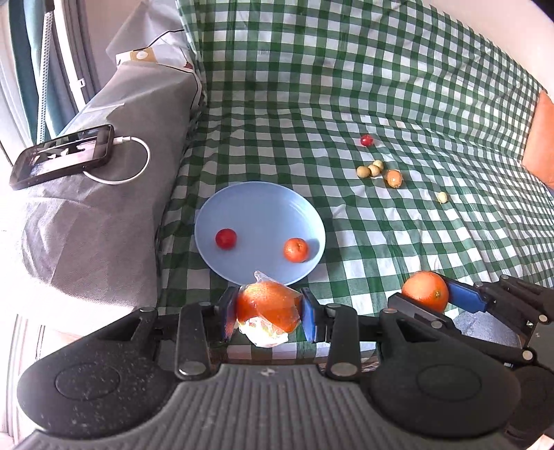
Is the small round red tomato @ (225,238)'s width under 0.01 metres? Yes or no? no
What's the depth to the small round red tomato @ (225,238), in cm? I'd say 36.6 centimetres.
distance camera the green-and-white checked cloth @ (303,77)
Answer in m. It's 0.611 metres away.
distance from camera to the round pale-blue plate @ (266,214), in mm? Looks like 421 millimetres.
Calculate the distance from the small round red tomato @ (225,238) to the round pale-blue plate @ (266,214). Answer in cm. ~8.8 centimetres
